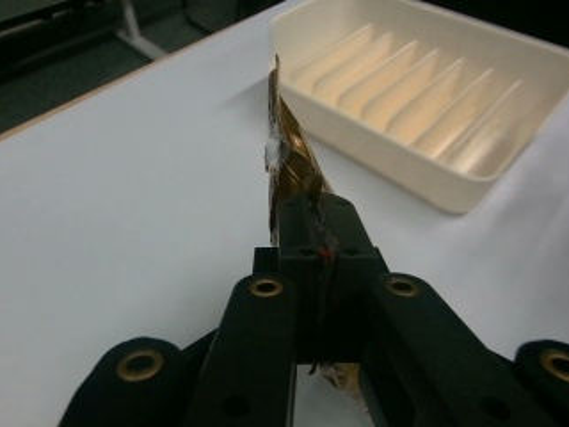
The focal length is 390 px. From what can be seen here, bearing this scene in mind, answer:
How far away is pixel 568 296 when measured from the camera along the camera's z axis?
27.7 cm

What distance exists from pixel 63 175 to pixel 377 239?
28.1 centimetres

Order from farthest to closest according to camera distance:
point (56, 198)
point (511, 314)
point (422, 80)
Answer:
point (422, 80) > point (56, 198) > point (511, 314)

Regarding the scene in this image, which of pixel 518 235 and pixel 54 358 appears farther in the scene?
pixel 518 235

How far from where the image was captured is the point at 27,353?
242 mm

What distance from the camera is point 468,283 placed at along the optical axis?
28.2cm

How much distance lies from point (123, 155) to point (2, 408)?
220 millimetres

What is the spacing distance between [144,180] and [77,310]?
12.6 centimetres

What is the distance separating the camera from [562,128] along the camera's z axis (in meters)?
0.40

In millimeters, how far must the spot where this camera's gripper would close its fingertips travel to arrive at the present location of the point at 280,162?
27

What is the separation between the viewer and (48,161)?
1.162 feet

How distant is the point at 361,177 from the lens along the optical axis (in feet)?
1.14

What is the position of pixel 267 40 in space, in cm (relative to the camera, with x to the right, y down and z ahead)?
(-2.3, -22.8, 50.5)

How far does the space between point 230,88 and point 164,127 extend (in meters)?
0.09

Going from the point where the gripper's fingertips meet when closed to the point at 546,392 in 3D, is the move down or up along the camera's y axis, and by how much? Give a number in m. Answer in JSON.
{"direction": "down", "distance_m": 0.017}

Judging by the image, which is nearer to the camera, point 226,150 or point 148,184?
point 148,184

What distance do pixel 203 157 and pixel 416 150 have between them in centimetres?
18.8

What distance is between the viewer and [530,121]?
1.117 ft

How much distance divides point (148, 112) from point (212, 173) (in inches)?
4.67

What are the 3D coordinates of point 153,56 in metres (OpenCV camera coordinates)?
(-0.568, -0.683, 1.656)

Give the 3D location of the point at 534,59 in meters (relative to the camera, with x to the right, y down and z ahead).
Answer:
(0.210, -0.129, 0.327)

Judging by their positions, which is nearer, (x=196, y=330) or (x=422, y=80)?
(x=196, y=330)

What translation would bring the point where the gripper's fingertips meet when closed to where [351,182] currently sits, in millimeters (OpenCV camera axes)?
(52, -35, 230)

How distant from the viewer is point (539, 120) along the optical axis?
30.0 cm

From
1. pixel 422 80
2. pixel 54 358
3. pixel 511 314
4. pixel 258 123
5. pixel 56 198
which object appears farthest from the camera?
pixel 258 123

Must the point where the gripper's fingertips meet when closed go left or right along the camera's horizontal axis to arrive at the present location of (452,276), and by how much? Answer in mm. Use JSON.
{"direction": "right", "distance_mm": 116}

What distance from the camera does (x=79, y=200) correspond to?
32.5 centimetres
